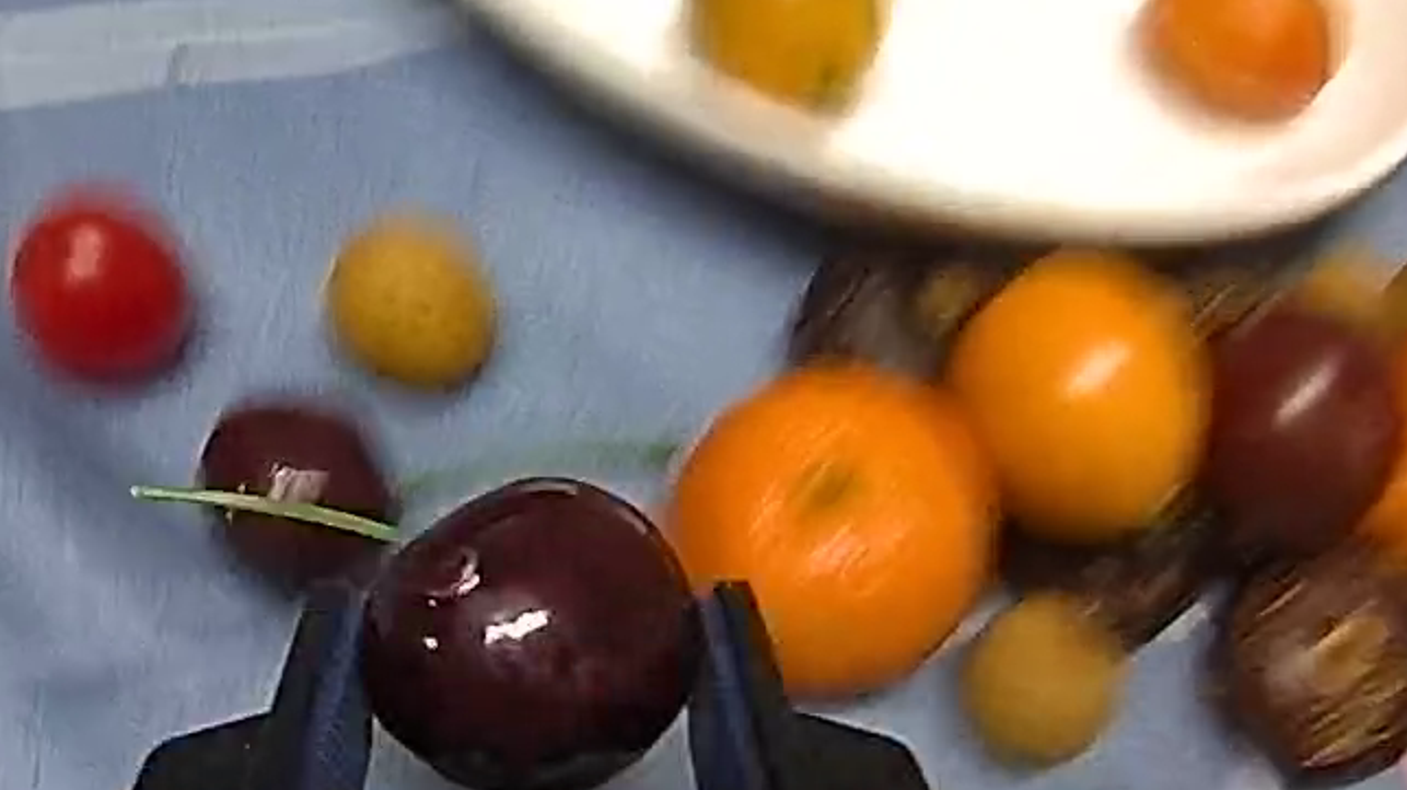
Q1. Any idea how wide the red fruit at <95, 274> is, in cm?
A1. 2.9 cm

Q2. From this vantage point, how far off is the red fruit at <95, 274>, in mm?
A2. 200 mm

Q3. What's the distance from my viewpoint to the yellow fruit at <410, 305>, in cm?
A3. 20.7 cm

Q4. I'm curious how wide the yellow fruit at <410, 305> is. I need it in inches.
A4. 1.1 in

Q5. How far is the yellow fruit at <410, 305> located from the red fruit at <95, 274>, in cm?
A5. 4.9 cm

